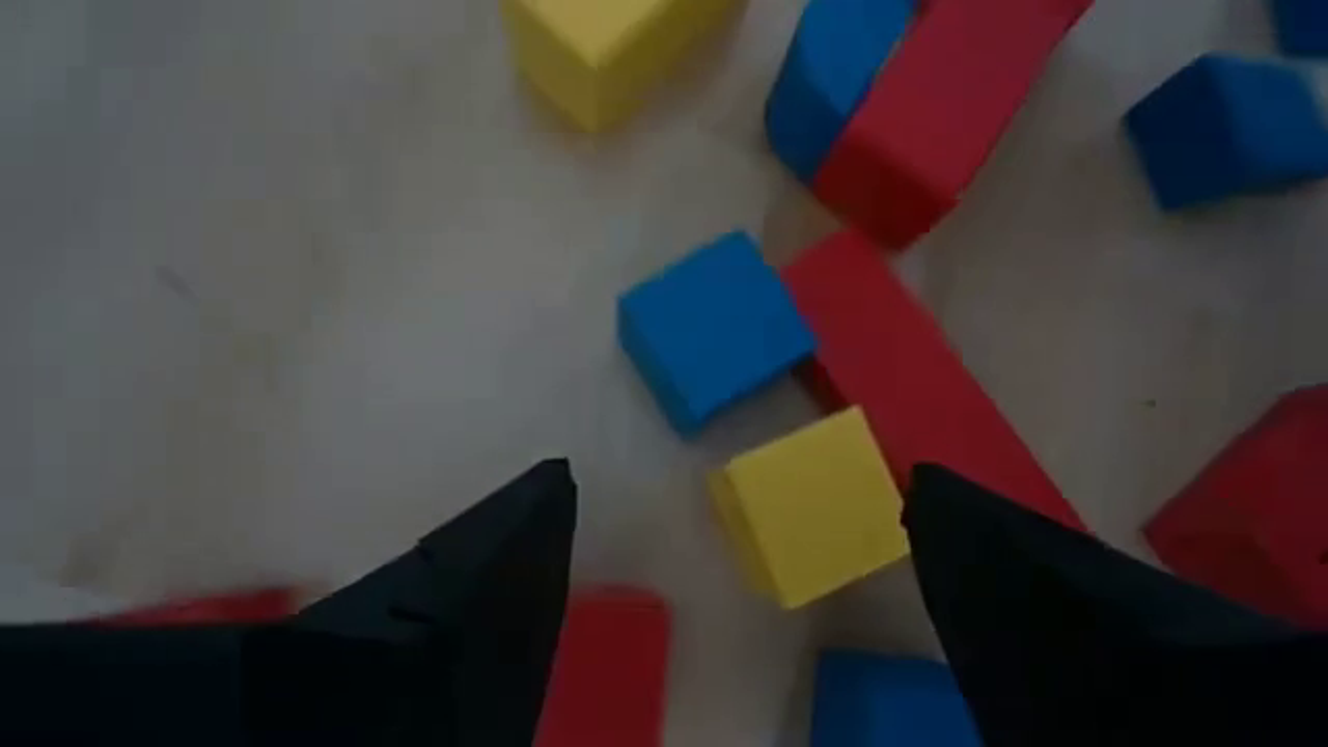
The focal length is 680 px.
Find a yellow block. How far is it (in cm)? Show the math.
Location: (810, 505)
Edges: (779, 440), (846, 583)
Apparent size = sqrt((846 - 779)**2 + (583 - 440)**2) = 158 px
Actual size ~ 3.0 cm
Distance = focal length * actual size / apparent size = 680 * 3.0 / 158 = 12.9 cm
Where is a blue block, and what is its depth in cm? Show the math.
Location: (712, 328)
Edges: (672, 266), (750, 391)
Apparent size = sqrt((750 - 672)**2 + (391 - 266)**2) = 147 px
Actual size ~ 2.9 cm
Distance = focal length * actual size / apparent size = 680 * 2.9 / 147 = 13.4 cm
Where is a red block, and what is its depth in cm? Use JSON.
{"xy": [887, 366], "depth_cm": 15.1}
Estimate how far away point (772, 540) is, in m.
0.127
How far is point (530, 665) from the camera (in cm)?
8.4
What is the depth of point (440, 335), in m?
0.157
